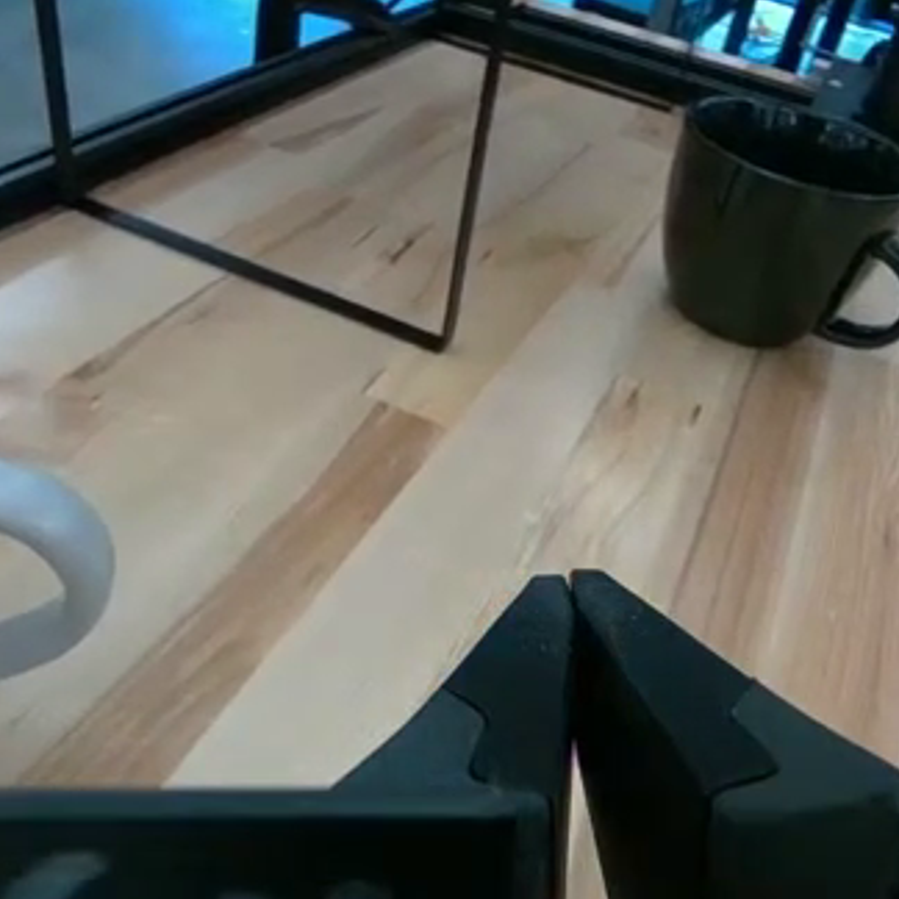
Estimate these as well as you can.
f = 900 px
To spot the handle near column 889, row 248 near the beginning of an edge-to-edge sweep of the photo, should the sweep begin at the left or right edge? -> right
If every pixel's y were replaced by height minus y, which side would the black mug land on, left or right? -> right
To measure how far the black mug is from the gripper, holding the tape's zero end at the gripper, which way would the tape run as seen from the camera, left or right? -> right
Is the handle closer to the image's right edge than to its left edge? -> yes
